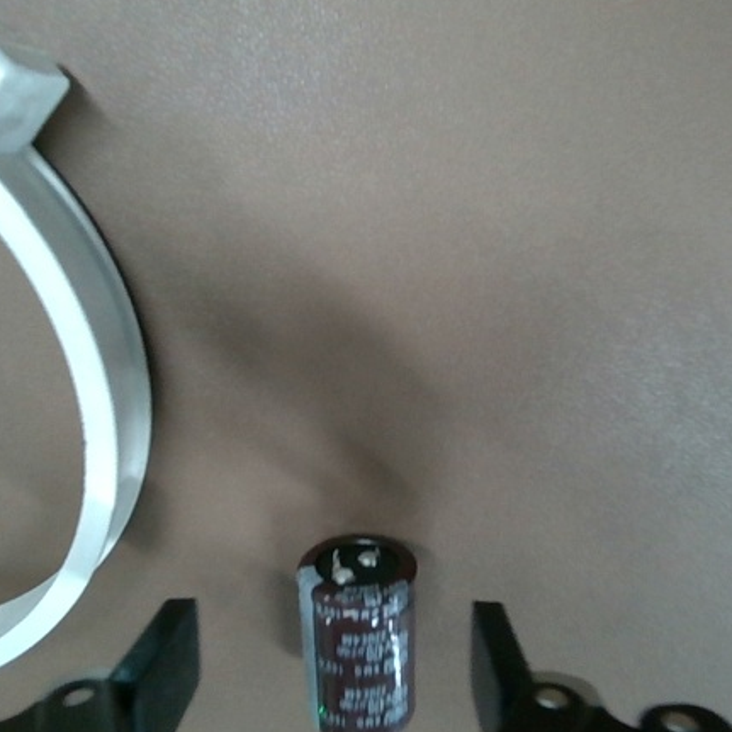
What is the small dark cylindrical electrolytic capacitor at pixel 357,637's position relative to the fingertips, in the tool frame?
6mm right, then 6mm up, then 5mm back
